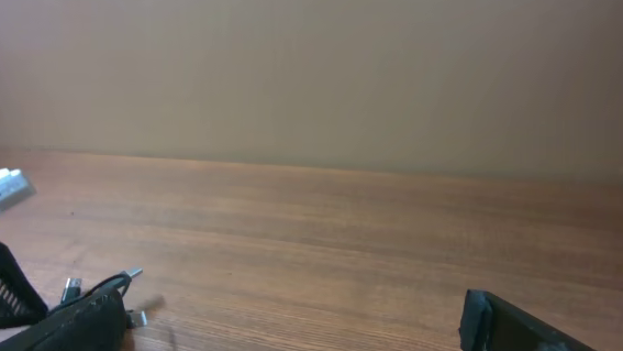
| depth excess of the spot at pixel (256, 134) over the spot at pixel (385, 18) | 0.127 metres. |
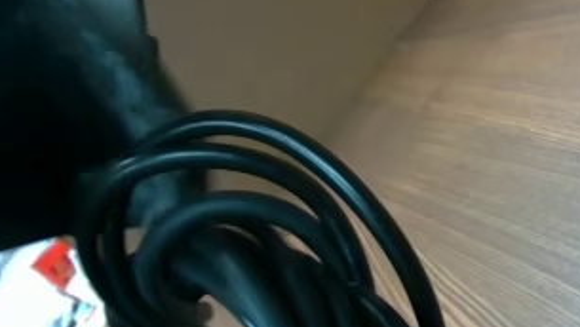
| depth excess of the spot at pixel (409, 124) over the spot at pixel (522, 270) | 0.307 metres. |
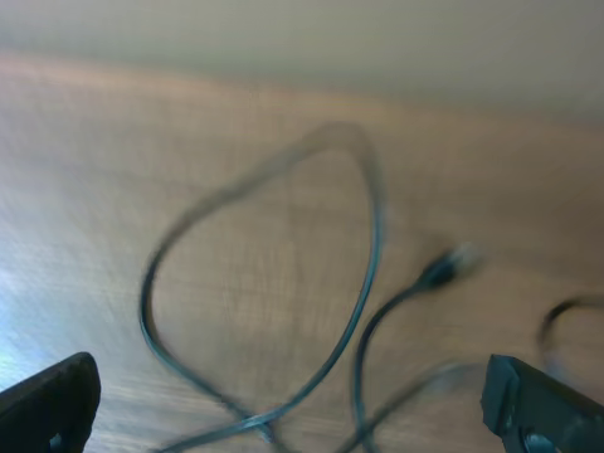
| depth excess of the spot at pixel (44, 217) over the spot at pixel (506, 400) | 0.138 metres. |
